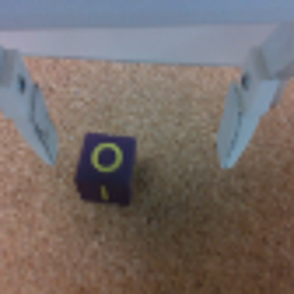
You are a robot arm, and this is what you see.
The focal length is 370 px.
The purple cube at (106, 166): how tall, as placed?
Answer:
3.4 centimeters.
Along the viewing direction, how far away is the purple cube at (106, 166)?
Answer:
23.2 centimeters.
